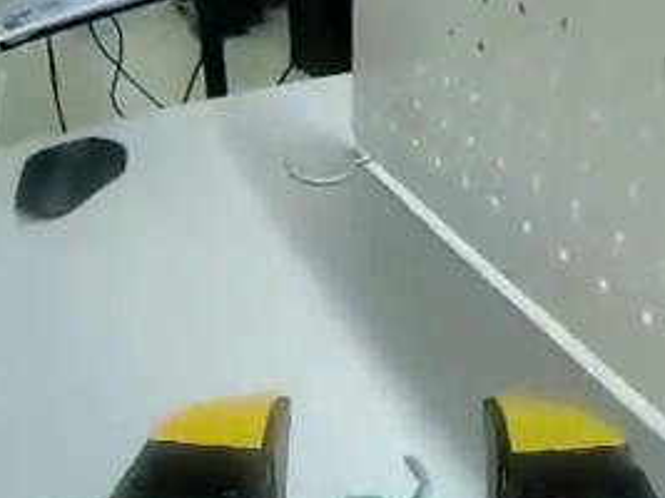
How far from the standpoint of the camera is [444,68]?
0.873 feet

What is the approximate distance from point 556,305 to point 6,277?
12.75 inches

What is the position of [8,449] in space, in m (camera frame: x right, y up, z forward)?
(-0.150, -0.100, 0.200)

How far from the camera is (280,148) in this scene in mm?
423

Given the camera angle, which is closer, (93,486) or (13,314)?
(93,486)

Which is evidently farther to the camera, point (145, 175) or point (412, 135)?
point (145, 175)

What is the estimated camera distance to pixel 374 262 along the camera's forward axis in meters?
0.307

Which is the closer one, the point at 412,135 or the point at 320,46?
the point at 412,135

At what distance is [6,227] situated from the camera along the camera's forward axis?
0.336 m

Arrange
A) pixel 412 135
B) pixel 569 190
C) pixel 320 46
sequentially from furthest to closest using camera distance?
pixel 320 46
pixel 412 135
pixel 569 190

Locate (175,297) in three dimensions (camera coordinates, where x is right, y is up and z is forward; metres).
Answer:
(-0.088, -0.029, 0.287)

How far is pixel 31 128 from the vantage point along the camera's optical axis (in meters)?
2.481

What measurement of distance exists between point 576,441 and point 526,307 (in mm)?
185

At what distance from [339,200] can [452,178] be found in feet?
0.298

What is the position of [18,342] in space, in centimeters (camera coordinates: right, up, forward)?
(-17.4, -5.9, 25.4)

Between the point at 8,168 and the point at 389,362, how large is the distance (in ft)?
1.225

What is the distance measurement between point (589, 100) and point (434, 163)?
0.128m

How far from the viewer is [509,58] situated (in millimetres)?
219

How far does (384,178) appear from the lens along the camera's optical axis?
0.378 metres

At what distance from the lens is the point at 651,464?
0.185 metres

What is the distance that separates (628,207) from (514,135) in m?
0.070

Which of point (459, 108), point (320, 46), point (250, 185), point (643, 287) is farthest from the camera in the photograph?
point (320, 46)

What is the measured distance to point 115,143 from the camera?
0.404m
